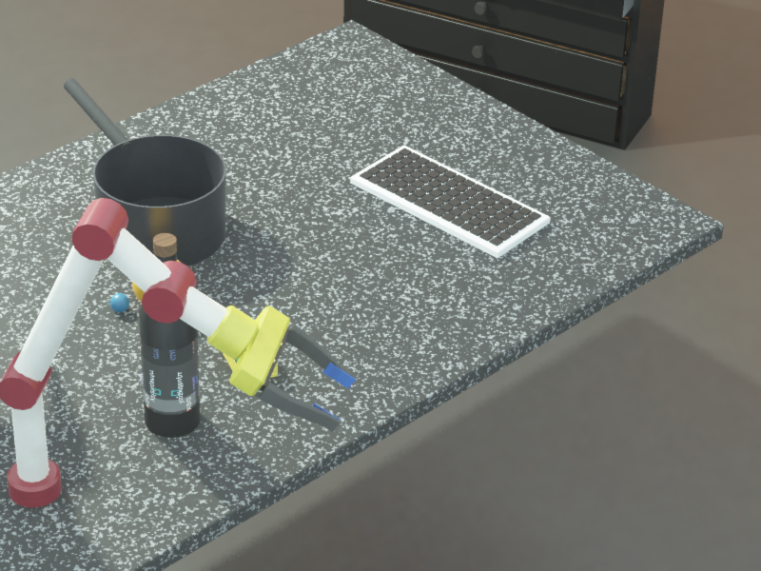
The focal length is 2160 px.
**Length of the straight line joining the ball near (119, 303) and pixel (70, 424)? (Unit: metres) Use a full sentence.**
A straight line from the ball near (119, 303) to pixel (70, 424) would be 0.25 meters long.

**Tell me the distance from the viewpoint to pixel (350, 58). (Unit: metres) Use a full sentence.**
From the look of it, pixel (350, 58) is 3.76 meters from the camera.

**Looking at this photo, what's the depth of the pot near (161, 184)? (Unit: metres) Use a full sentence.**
From the viewpoint of this photo, the pot near (161, 184) is 3.38 meters away.

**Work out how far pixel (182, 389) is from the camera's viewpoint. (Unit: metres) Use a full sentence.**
The z-distance from the camera to pixel (182, 389) is 2.89 meters.

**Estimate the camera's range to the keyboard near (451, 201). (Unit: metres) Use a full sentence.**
The z-distance from the camera to the keyboard near (451, 201) is 3.38 meters.

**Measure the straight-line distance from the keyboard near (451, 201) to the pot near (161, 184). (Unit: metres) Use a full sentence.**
Going straight from the keyboard near (451, 201) to the pot near (161, 184) covers 0.45 meters.

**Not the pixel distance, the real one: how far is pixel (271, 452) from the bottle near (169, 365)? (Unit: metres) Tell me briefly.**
Straight-line distance, pixel (271, 452) to the bottle near (169, 365): 0.19 meters.

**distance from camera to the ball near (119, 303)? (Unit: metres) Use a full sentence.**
From the lens, the ball near (119, 303) is about 3.14 meters away.

